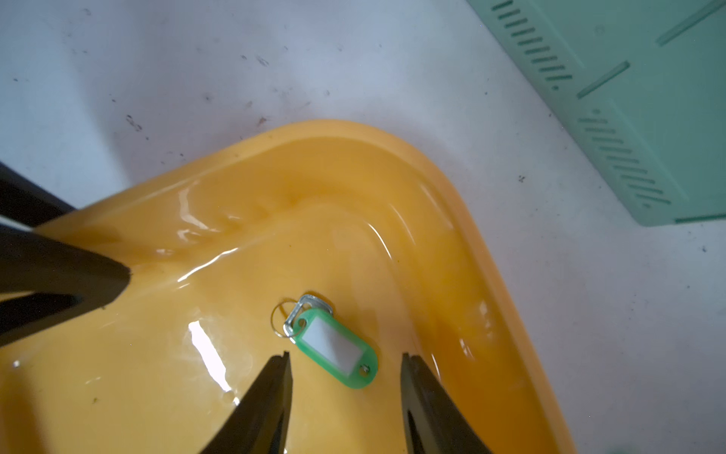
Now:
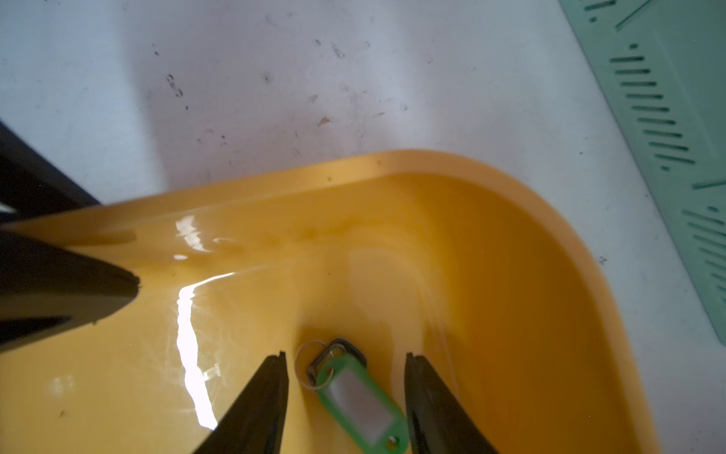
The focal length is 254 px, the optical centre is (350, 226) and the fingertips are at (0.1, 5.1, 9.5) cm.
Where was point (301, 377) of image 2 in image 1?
[280, 331]
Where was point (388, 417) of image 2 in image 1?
[357, 350]
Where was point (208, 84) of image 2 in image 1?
[161, 115]
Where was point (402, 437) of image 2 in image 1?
[372, 366]
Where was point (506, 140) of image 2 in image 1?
[418, 97]
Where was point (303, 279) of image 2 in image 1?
[270, 254]
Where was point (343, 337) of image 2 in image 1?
[312, 295]
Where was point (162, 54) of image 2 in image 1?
[118, 100]
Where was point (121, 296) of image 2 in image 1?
[117, 279]
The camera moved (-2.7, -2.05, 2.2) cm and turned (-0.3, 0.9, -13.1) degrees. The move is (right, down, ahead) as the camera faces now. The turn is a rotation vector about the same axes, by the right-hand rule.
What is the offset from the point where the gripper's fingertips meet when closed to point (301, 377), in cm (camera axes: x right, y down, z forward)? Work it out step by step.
In image 1: (280, 331)
Lens distortion: small
With the camera's turn undone = (280, 331) rotated by (0.3, -0.9, 13.1) degrees = (254, 311)
Disparity in y = 311 - 377 = -66 px
Pixels from centre = 311 - 226 = 85 px
Depth = (focal length * move down - pixels from centre * move ahead) / disparity = (254 * (-2.05) - 85 * 2.2) / (-66) = (-520.7 - 187) / (-66) = -707.7 / (-66) = 10.7 cm
Right of the camera: about -2.1 cm
Down from the camera: about 5.9 cm
Offset = (right, down, depth) - fingertips = (-2.1, 5.9, 10.7) - (0.1, 5.1, 9.5) = (-2.2, 0.8, 1.2) cm
Between the fingers? maybe
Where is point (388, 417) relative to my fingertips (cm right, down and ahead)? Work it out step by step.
In image 1: (357, 350)
Lens distortion: small
With the camera's turn undone = (357, 350) rotated by (0.3, -0.9, 13.1) degrees = (325, 346)
Disparity in y = 346 - 417 = -71 px
Pixels from centre = 346 - 226 = 120 px
Depth = (focal length * move down - pixels from centre * move ahead) / disparity = (254 * (-2.05) - 120 * 2.2) / (-71) = (-520.7 - 264) / (-71) = -784.7 / (-71) = 11.1 cm
Right of the camera: about 1.7 cm
Down from the camera: about 7.8 cm
Offset = (right, down, depth) - fingertips = (1.7, 7.8, 11.1) - (0.1, 5.1, 9.5) = (1.6, 2.7, 1.6) cm
Between the fingers? no
